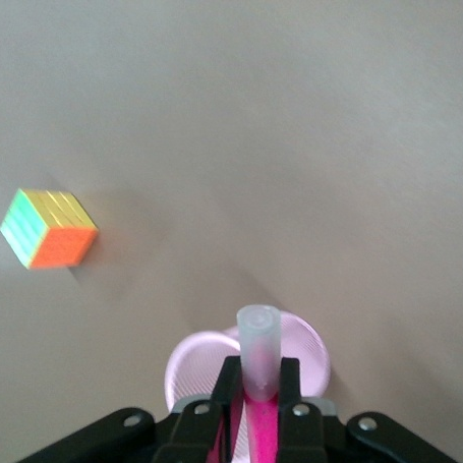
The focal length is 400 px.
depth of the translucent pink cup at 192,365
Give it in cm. 29.2 centimeters.
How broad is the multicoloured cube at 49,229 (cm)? I'd say 10.0 centimeters.
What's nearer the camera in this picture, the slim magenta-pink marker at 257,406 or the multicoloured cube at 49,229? That's the slim magenta-pink marker.
